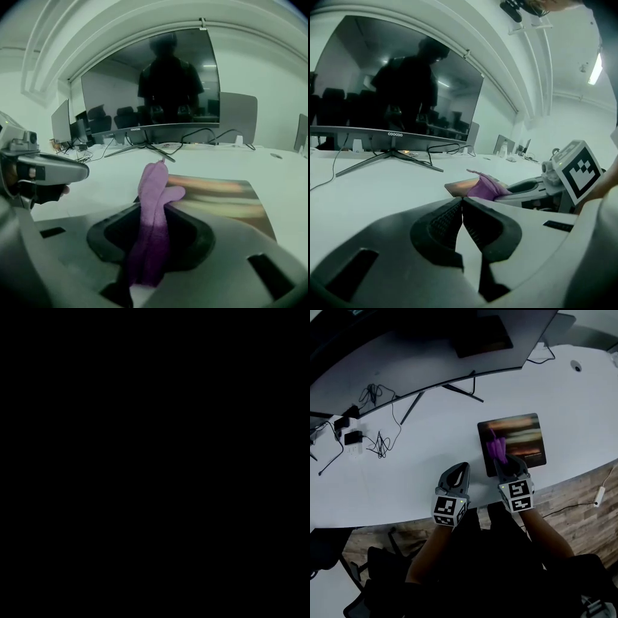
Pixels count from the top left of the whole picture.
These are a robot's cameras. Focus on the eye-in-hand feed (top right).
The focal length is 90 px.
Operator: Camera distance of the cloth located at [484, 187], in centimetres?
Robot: 18.8
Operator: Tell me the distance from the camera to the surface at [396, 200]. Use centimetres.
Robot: 14.6
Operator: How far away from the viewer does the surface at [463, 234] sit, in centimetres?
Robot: 12.6
